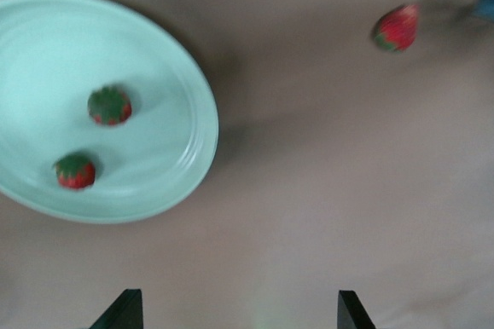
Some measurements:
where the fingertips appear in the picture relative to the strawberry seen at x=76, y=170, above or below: below
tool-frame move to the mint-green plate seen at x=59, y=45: 0.14 metres to the left, 0.15 metres up, 0.09 metres forward
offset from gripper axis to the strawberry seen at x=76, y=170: 0.15 metres to the left, 0.05 metres up
